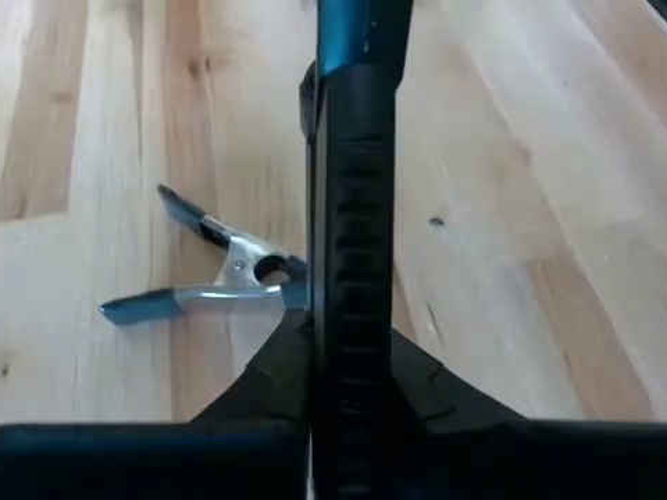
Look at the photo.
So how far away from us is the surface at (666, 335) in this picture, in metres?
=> 0.218 metres
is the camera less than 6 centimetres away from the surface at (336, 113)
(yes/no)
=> No
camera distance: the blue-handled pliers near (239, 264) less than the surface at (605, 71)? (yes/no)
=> Yes
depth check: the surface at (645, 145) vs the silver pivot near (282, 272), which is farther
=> The surface at (645, 145)
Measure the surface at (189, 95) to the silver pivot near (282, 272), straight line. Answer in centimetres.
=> 15.4 centimetres
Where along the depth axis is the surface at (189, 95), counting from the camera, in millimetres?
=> 292 millimetres
